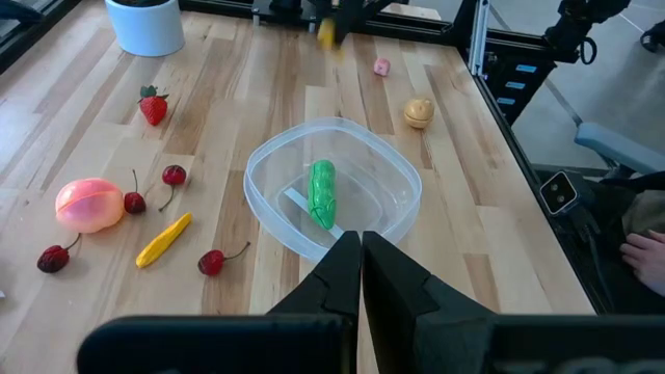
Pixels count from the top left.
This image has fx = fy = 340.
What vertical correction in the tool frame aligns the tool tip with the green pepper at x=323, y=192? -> 2.9 inches down
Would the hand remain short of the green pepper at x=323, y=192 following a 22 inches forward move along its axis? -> no
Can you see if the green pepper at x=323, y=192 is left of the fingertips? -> yes
